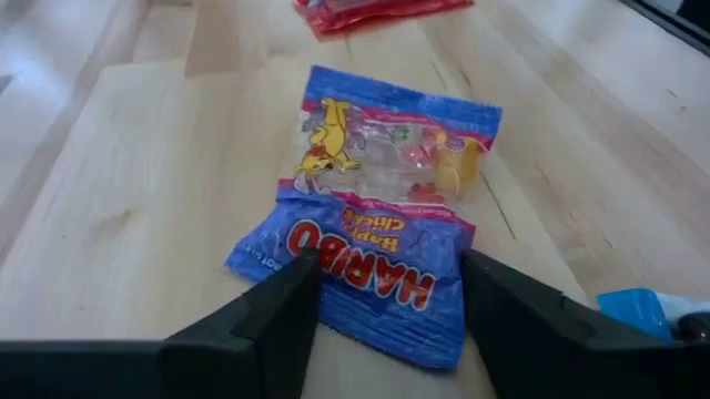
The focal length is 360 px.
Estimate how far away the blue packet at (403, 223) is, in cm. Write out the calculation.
Actual size ~ 6.4 cm
Opposite edges: (276, 194), (472, 239)
Apparent size = sqrt((472 - 276)**2 + (239 - 194)**2) = 201 px
Depth = focal length * actual size / apparent size = 360 * 6.4 / 201 = 11.5 cm
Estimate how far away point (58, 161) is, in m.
0.144
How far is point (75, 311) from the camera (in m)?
0.104
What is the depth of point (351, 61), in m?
0.189
